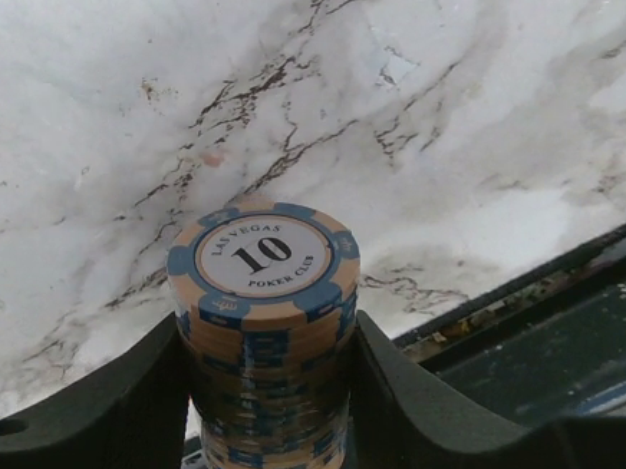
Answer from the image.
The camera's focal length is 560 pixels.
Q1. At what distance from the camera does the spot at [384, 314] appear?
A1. 7.3 inches.

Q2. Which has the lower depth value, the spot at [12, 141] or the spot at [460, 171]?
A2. The spot at [12, 141].

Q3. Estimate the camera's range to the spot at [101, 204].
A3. 5.6 inches.

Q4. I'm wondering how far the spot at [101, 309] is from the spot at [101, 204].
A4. 1.4 inches.

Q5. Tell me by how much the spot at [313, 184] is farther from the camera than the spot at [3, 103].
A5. 1.1 inches.

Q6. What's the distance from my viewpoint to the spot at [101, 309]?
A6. 6.3 inches.

